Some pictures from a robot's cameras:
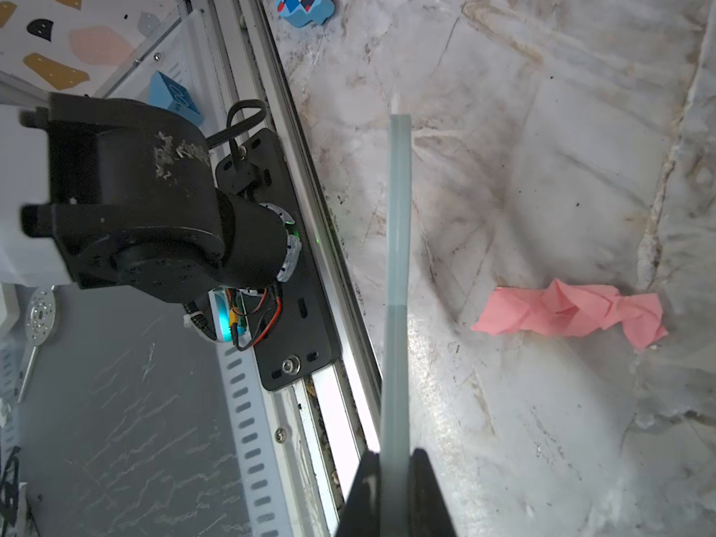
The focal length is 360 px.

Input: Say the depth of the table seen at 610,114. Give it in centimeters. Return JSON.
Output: {"answer_cm": 19.6}
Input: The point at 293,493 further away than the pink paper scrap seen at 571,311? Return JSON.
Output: {"answer": true}
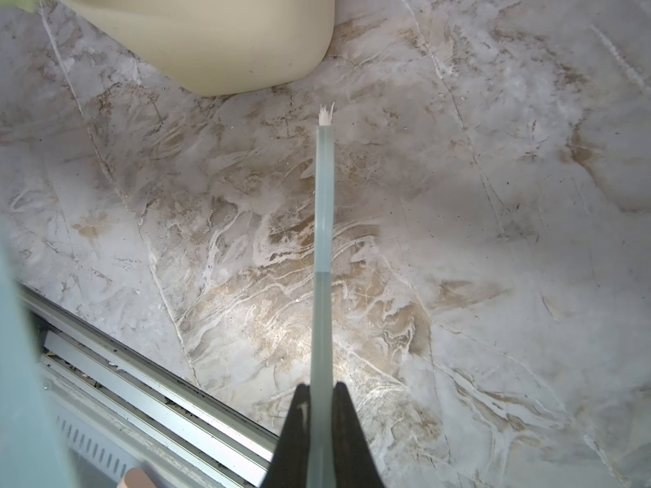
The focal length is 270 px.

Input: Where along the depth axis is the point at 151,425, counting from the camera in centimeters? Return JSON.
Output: {"answer_cm": 31.5}
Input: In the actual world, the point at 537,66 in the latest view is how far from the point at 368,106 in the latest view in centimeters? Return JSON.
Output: {"answer_cm": 14.3}
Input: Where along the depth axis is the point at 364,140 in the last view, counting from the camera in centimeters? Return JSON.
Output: {"answer_cm": 26.5}
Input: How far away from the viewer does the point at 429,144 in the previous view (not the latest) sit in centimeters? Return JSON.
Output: {"answer_cm": 25.3}
